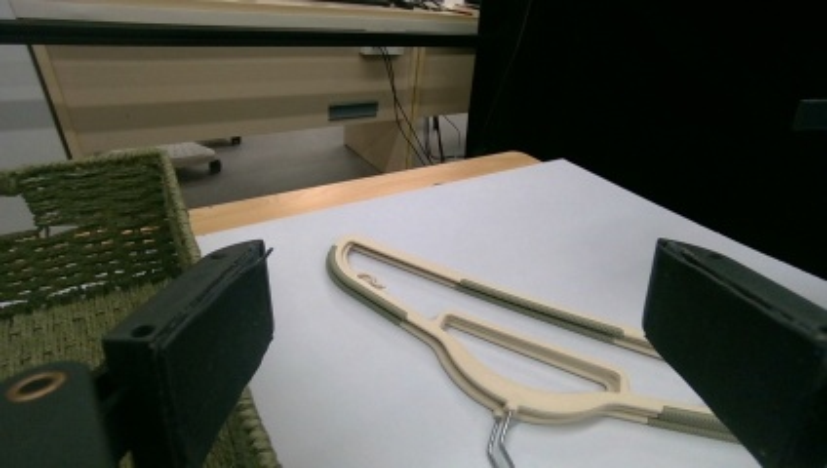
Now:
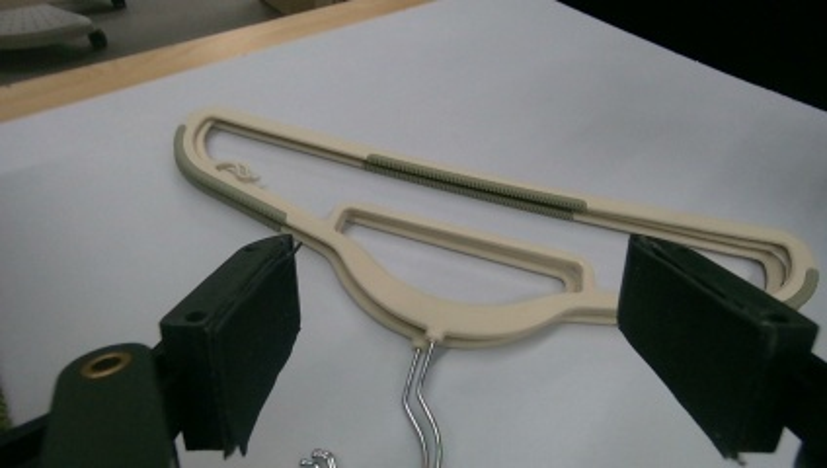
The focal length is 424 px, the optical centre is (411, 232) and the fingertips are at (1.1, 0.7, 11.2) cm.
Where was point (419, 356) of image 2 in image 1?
[499, 422]
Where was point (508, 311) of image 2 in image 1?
[564, 399]
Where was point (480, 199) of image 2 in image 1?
[542, 320]
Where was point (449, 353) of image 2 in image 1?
[521, 425]
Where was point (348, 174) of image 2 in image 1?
[446, 292]
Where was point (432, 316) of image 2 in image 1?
[509, 394]
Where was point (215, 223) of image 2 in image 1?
[355, 314]
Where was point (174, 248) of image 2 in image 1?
[328, 328]
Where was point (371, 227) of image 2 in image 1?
[463, 330]
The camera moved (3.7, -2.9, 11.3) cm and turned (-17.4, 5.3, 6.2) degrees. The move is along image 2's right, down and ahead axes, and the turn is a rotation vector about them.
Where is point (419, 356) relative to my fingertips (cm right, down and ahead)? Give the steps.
Same point in image 1: (499, 422)
Lens distortion: small
Without the rotation = (499, 422) rotated by (17.4, -5.3, -6.2) degrees = (465, 273)
Disparity in y = 273 - 356 = -83 px
Pixels from centre = 273 - 232 = 41 px
Depth = (focal length * move down - pixels from centre * move ahead) / disparity = (424 * (-2.9) - 41 * 11.3) / (-83) = (-1229.6 - 463.3) / (-83) = -1692.9 / (-83) = 20.4 cm
Right of the camera = (x - centre x) * depth / focal length = (419 - 411) * 20.4 / 424 = 0.4 cm
Down from the camera = (y - centre y) * depth / focal length = (356 - 232) * 20.4 / 424 = 6.0 cm
From the fingertips = (right, down, depth) - fingertips = (0.4, 6.0, 20.4) - (1.1, 0.7, 11.2) = (-0.7, 5.3, 9.2) cm
Between the fingers? no
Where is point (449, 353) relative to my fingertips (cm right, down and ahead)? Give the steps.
Same point in image 1: (521, 425)
Lens distortion: small
Without the rotation = (521, 425) rotated by (17.4, -5.3, -6.2) degrees = (484, 273)
Disparity in y = 273 - 353 = -80 px
Pixels from centre = 273 - 232 = 41 px
Depth = (focal length * move down - pixels from centre * move ahead) / disparity = (424 * (-2.9) - 41 * 11.3) / (-80) = (-1229.6 - 463.3) / (-80) = -1692.9 / (-80) = 21.2 cm
Right of the camera = (x - centre x) * depth / focal length = (449 - 411) * 21.2 / 424 = 1.9 cm
Down from the camera = (y - centre y) * depth / focal length = (353 - 232) * 21.2 / 424 = 6.0 cm
From the fingertips = (right, down, depth) - fingertips = (1.9, 6.0, 21.2) - (1.1, 0.7, 11.2) = (0.8, 5.3, 10.0) cm
Between the fingers? no
